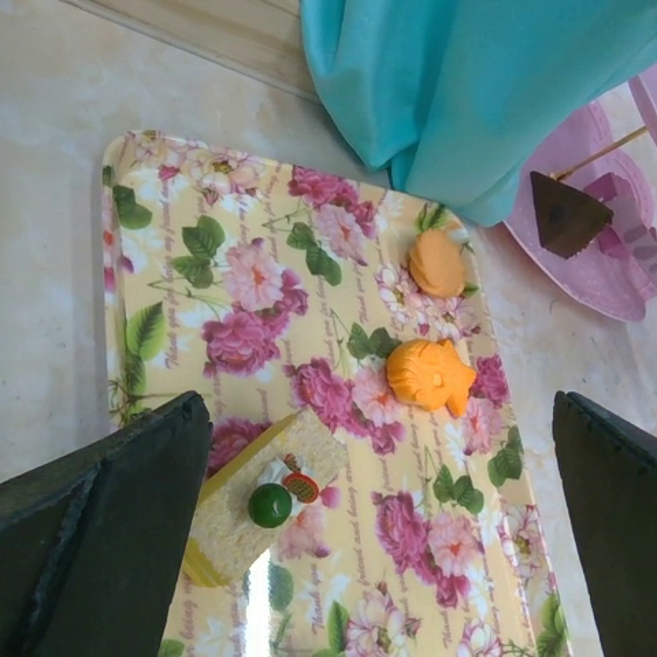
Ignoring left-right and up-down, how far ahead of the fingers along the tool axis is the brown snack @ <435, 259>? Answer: 163 mm
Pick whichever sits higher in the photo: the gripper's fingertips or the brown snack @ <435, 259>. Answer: The brown snack @ <435, 259>
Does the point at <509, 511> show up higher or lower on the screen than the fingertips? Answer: Lower
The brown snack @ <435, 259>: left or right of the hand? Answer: Right
